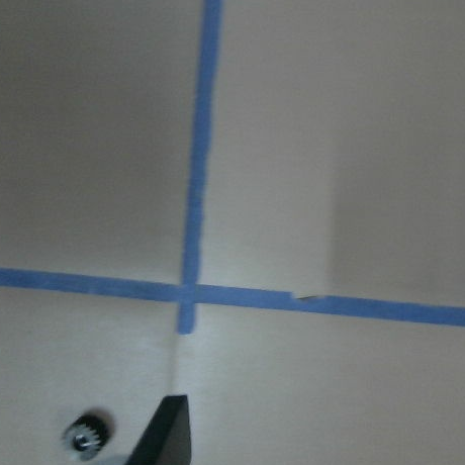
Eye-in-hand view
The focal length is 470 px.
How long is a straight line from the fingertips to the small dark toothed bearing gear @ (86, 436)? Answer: 17.7 centimeters
